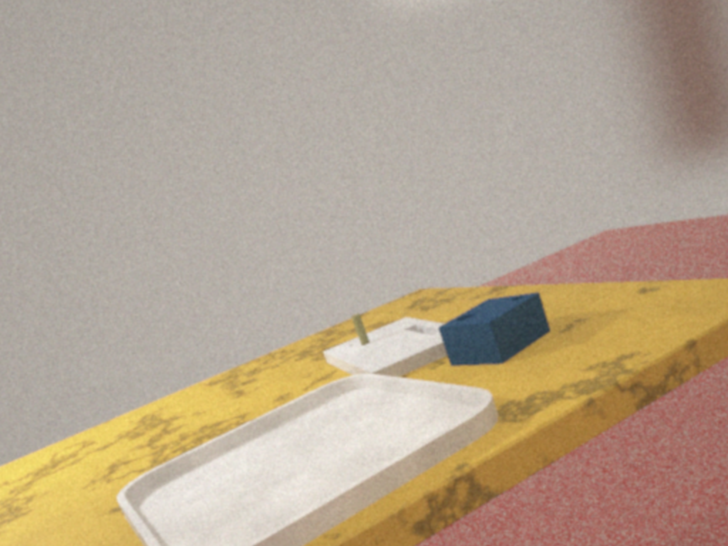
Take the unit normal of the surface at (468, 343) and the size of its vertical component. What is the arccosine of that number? roughly 90°
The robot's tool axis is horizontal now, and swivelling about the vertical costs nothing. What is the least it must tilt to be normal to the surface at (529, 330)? roughly 0°
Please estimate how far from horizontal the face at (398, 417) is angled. roughly 0°
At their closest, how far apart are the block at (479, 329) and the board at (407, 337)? roughly 1.8 centimeters
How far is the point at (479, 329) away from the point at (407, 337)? roughly 17.8 centimeters
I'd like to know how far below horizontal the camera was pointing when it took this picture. roughly 6°
